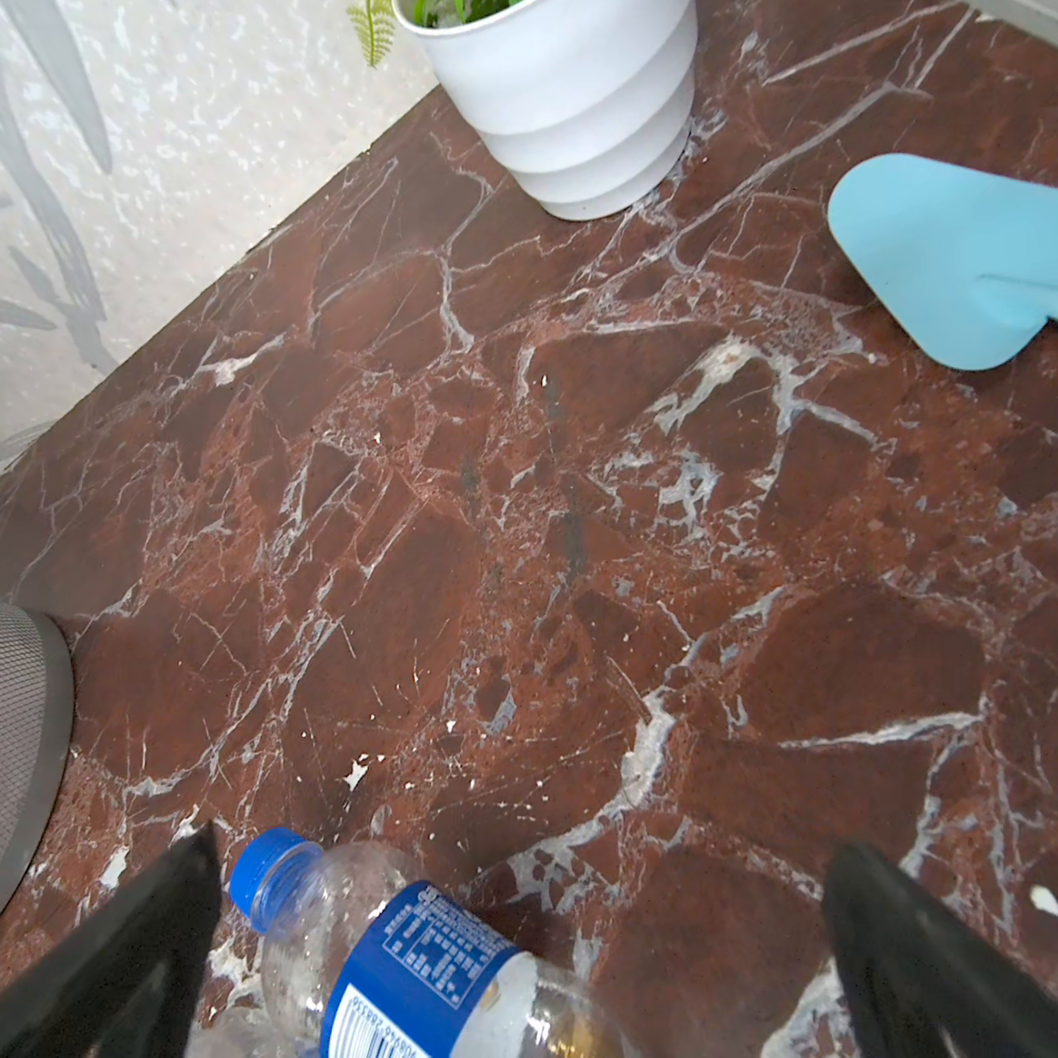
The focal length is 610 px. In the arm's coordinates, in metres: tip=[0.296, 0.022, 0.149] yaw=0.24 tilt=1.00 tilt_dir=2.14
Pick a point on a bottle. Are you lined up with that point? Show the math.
Bottle: pixel (393, 976)
Spot straight below the gripper: (695, 848)
Gap right in the image ≈ -0.082 m
Gap up in the image ≈ -0.030 m
Image right, in the arm's axes = (cos(yaw), sin(yaw)) = (cos(0.24), sin(0.24)) = (0.971, 0.238)
Image up, in the arm's axes = (-sin(yaw), cos(yaw)) = (-0.238, 0.971)
Move = gap right × image right + gap up × image up = -0.082 × (0.971, 0.238) + (-0.030) × (-0.238, 0.971) = (-0.072, -0.049) m
New position = tip + move = (0.296, 0.022) + (-0.072, -0.049) = (0.224, -0.027) m
Distance to move = √((-0.072)² + (-0.049)²) = 0.087 m
Lined up (within 0.02 m)? 0.087 ≥ 0.02, so no
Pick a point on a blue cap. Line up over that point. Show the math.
Blue cap: pixel (265, 882)
Spot straight below the gripper: (695, 848)
Gap right in the image ≈ -0.147 m
Gap up in the image ≈ -0.009 m
Image right, in the arm's axes = (cos(yaw), sin(yaw)) = (cos(0.24), sin(0.24)) = (0.971, 0.238)
Image up, in the arm's axes = (-sin(yaw), cos(yaw)) = (-0.238, 0.971)
Move = gap right × image right + gap up × image up = -0.147 × (0.971, 0.238) + (-0.009) × (-0.238, 0.971) = (-0.141, -0.044) m
New position = tip + move = (0.296, 0.022) + (-0.141, -0.044) = (0.155, -0.022) m
Distance to move = √((-0.141)² + (-0.044)²) = 0.148 m
Lined up to begin with (within 0.02 m)? 0.148 ≥ 0.02, so no
